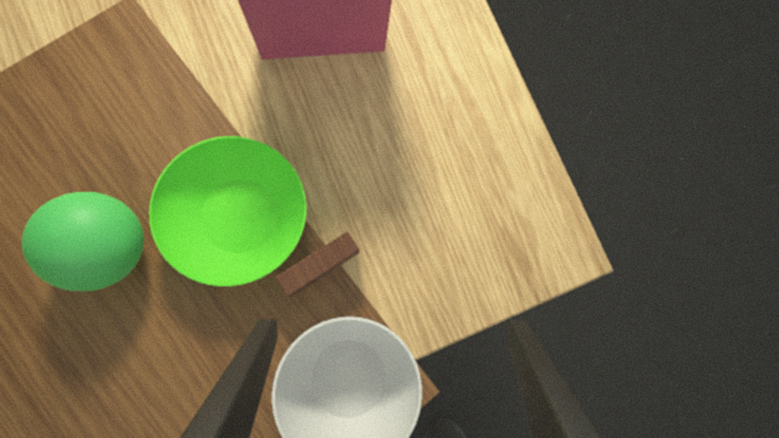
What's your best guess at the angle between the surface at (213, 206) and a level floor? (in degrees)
0 degrees
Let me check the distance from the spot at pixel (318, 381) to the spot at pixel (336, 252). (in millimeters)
101 mm
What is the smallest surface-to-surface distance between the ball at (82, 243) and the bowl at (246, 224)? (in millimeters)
9 mm
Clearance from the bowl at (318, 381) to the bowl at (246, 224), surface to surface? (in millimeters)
50 mm
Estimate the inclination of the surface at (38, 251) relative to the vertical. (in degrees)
66 degrees
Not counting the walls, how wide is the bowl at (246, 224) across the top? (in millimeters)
109 mm
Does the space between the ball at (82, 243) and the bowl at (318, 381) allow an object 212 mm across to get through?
no
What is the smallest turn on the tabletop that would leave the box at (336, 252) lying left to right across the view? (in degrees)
33 degrees
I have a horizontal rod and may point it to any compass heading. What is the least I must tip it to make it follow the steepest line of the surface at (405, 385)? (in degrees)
66 degrees
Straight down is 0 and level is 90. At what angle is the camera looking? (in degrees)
10 degrees
